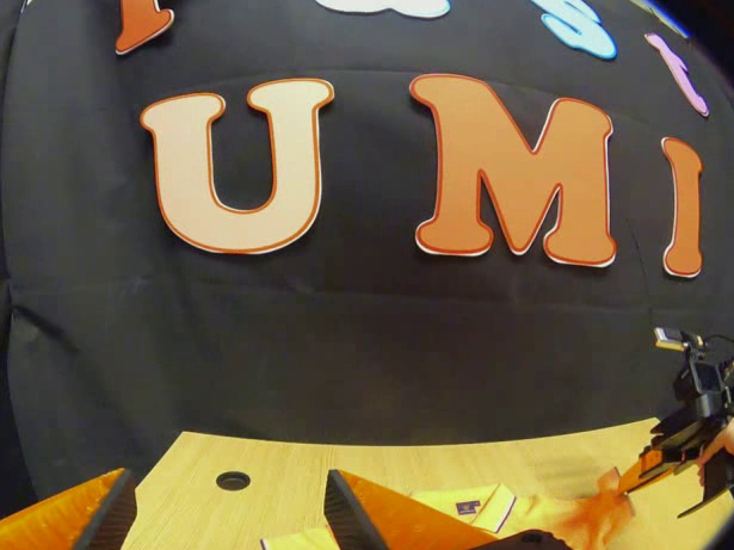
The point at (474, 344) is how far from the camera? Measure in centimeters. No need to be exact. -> I'd say 61 cm.
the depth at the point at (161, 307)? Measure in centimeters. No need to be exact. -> Its depth is about 57 cm.
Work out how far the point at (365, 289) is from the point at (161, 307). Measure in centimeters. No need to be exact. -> Estimated: 34 cm.
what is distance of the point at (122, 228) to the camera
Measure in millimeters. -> Approximately 542 mm.
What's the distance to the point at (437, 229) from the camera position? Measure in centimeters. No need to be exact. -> 57 cm from the camera.
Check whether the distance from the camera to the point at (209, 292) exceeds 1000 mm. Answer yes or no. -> no
